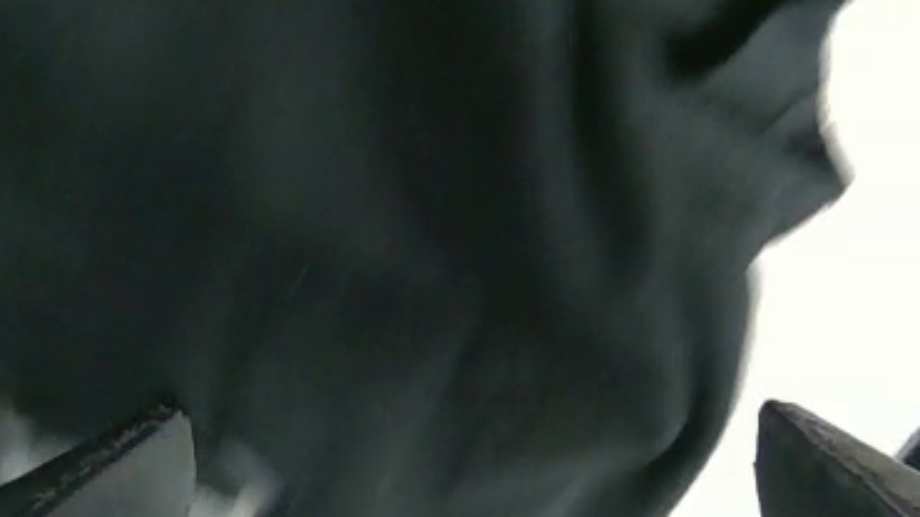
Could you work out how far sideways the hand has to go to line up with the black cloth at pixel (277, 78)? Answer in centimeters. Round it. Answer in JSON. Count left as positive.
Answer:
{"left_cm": 3}
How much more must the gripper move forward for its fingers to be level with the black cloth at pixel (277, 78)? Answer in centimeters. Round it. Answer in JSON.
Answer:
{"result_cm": 4}
